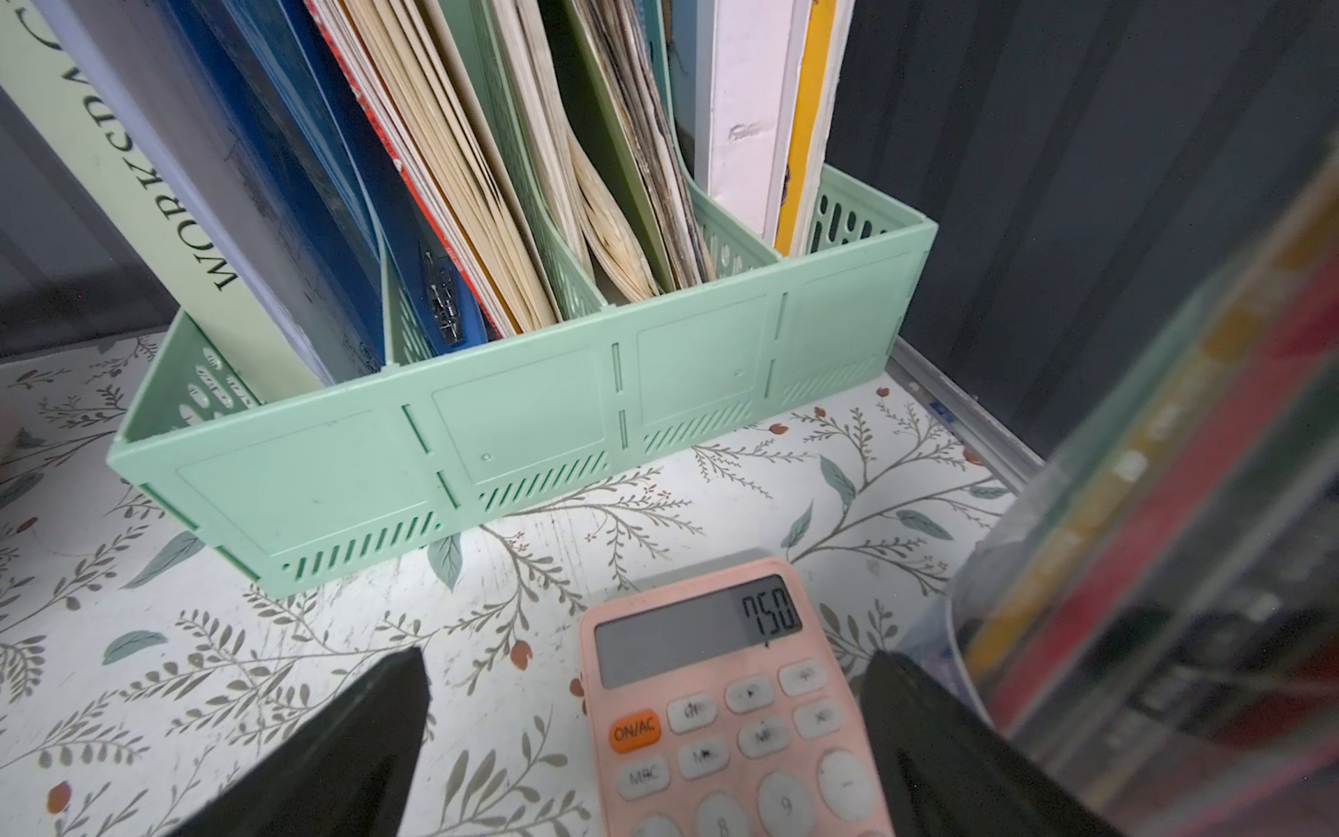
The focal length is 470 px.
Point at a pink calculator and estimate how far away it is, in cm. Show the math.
Location: (732, 748)
Opposite edges: (597, 761), (848, 691)
Span in the image = sqrt((848 - 597)**2 + (761 - 691)**2) = 261 px
True span ~ 9.0 cm
Depth = focal length * true span / span in the image = 470 * 9.0 / 261 = 16.2 cm
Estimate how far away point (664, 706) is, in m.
0.16
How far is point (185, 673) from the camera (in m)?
0.19
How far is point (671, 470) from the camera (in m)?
0.26
